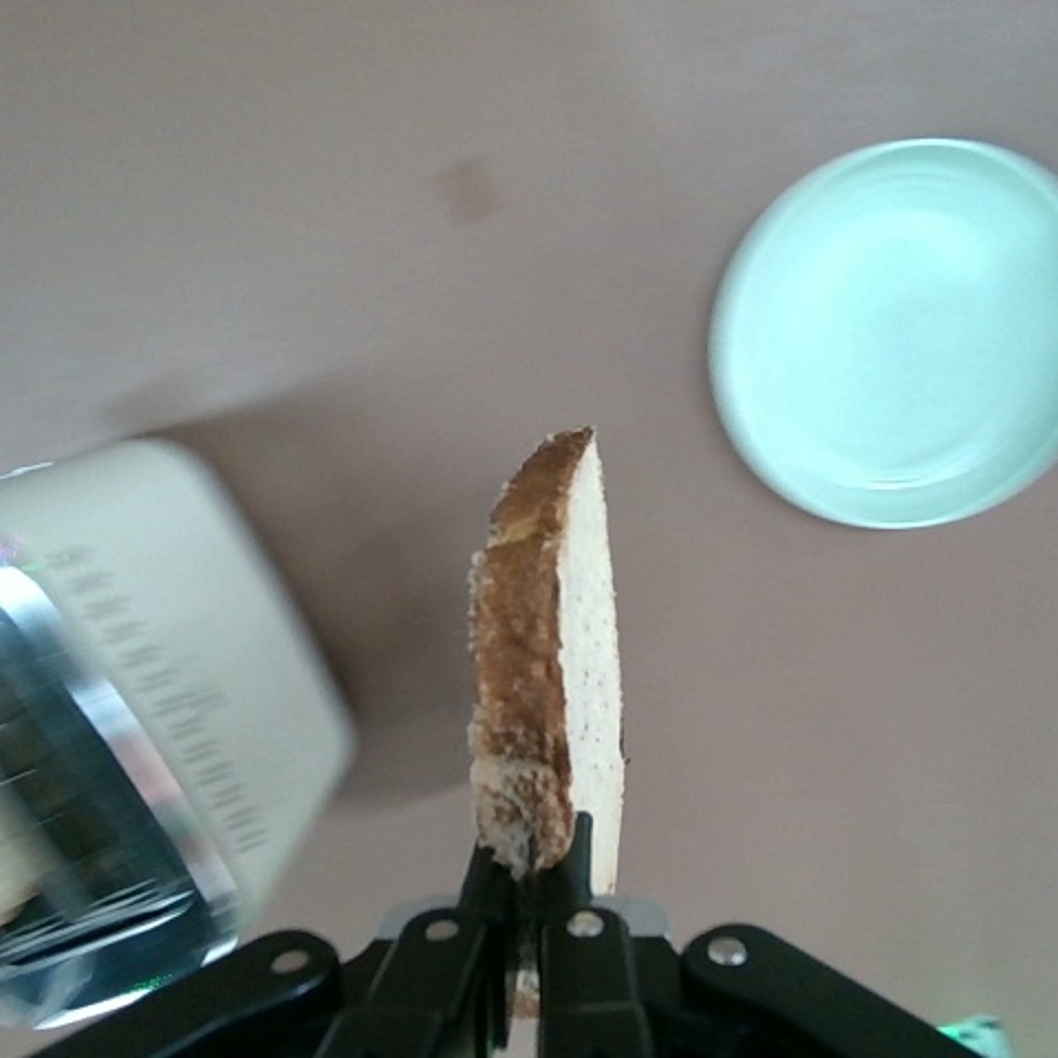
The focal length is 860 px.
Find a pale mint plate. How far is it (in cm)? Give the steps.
Pixel: (918, 333)
Endpoints: (914, 139), (914, 527)
Size in the image = 527 - 139 = 388 px
True size ≈ 20.3 cm
Distance from the camera = focal length · true size / size in the image = 860 · 20.3 / 388 = 45.0 cm
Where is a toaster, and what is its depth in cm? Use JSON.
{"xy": [78, 728], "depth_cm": 36.0}
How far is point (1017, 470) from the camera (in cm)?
47.0
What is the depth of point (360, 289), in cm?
47.4
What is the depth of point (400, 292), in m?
0.47
